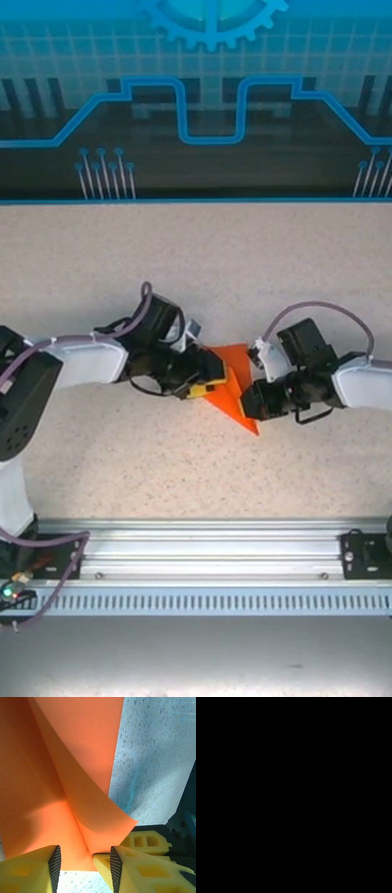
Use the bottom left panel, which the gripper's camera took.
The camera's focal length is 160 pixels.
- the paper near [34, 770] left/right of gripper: left
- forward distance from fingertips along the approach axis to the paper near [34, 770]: 12 mm
